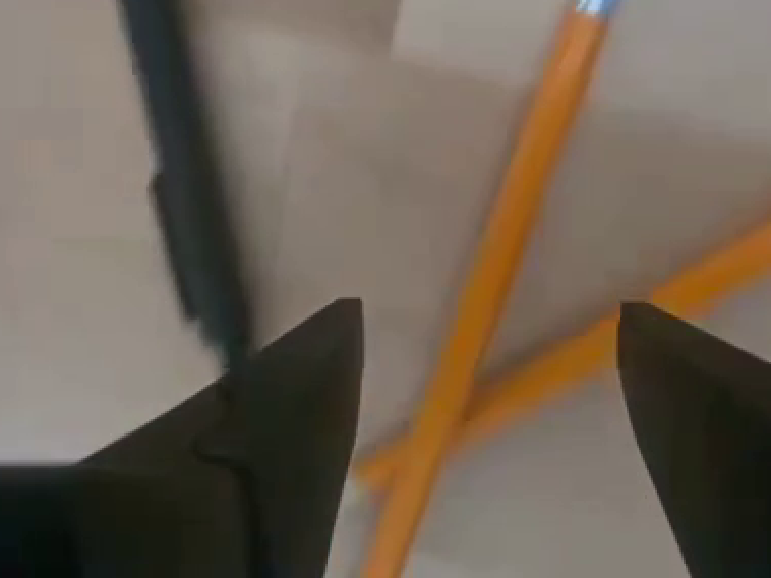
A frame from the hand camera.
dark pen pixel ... x=167, y=114
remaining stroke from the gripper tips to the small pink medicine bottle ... small pink medicine bottle not found
